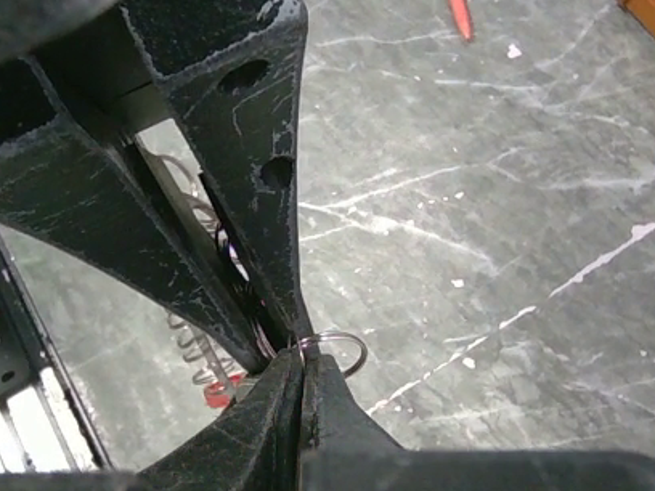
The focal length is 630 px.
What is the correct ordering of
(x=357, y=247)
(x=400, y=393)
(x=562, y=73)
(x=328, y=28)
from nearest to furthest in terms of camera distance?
(x=400, y=393)
(x=357, y=247)
(x=562, y=73)
(x=328, y=28)

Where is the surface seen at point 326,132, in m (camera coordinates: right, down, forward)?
(-0.001, -0.090, 0.514)

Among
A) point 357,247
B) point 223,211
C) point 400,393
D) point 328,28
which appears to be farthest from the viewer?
point 328,28

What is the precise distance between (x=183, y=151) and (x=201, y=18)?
1.491ft

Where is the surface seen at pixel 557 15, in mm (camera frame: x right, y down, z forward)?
(191, -191, 533)

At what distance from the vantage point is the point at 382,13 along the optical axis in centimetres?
54.7

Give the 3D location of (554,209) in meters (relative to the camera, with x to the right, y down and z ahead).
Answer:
(0.171, -0.027, 0.477)

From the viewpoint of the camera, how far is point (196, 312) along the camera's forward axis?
0.137m

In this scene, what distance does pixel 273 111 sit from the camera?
101 millimetres

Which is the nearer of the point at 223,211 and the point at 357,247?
the point at 223,211

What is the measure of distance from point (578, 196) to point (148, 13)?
1.487ft

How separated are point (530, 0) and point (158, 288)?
50.8cm

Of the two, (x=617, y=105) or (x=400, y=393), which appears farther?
(x=617, y=105)

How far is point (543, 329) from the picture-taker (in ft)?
1.468

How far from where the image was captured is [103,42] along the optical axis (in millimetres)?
95

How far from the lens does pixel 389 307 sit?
0.462 meters

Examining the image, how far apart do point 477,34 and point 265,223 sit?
46.2cm

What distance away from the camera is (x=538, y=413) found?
428 mm

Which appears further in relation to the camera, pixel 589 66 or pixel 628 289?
pixel 589 66

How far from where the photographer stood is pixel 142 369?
1.518 ft

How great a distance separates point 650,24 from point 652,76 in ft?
0.133

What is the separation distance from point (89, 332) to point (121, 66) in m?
0.409

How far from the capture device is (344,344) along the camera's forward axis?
0.456 metres
